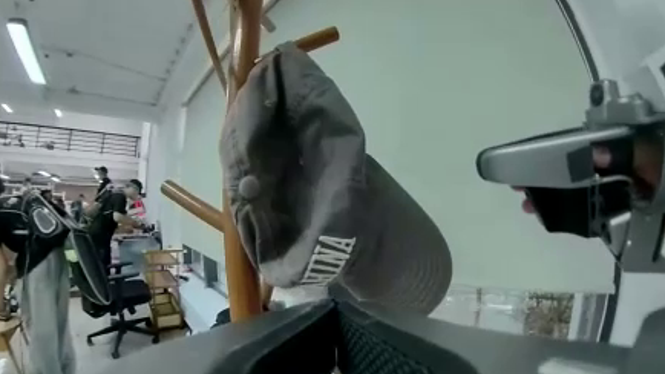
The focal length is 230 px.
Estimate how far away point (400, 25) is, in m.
0.733
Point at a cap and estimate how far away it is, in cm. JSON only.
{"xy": [317, 213], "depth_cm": 16.4}
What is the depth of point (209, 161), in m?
1.945
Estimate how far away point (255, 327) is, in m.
0.080
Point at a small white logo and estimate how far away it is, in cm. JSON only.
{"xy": [331, 252], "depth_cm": 15.8}
